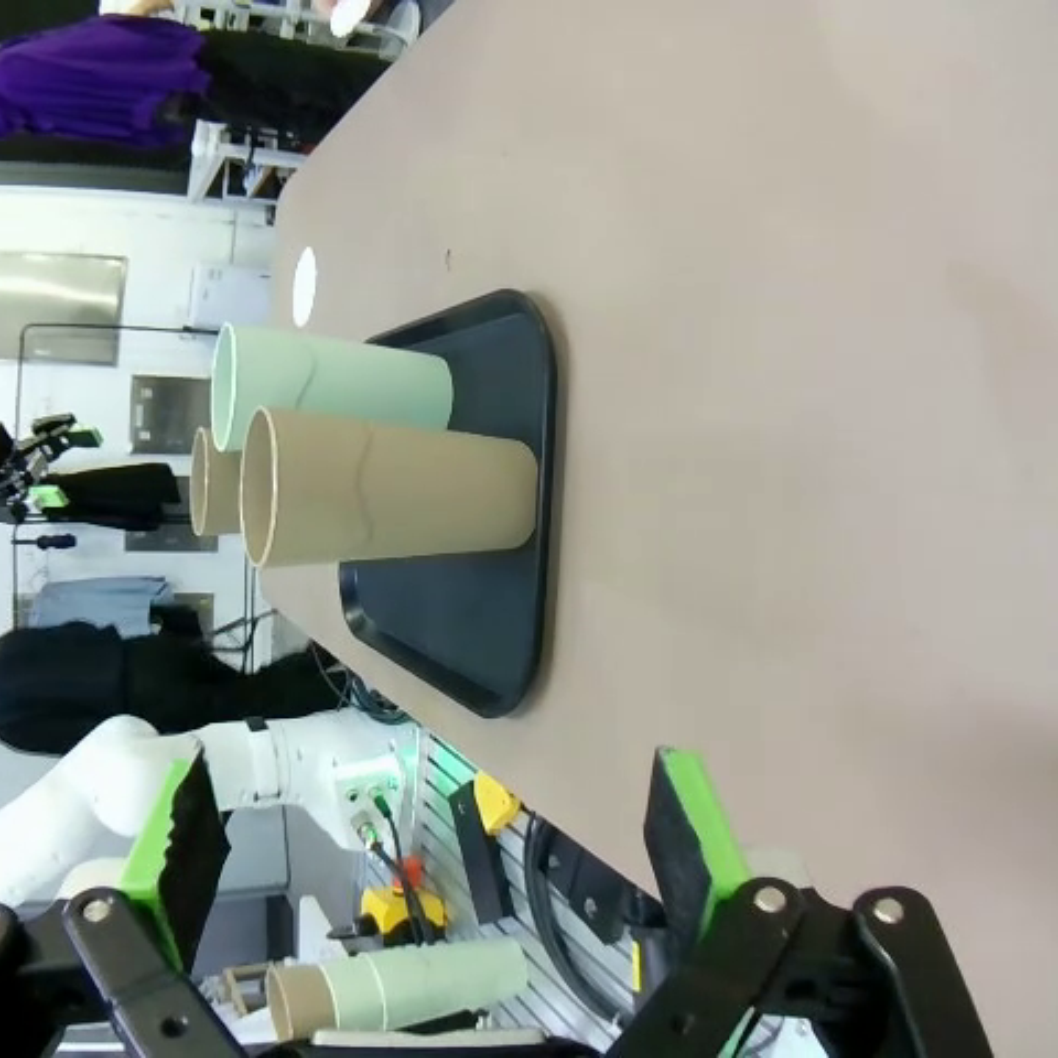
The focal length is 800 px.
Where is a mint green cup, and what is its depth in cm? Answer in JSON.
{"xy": [267, 369], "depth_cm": 48.5}
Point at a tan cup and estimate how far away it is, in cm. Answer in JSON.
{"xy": [336, 486], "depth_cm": 39.1}
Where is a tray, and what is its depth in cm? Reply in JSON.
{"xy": [459, 618], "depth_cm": 54.4}
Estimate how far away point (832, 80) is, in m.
0.249
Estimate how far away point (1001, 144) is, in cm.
18.8
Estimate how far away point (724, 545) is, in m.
0.326
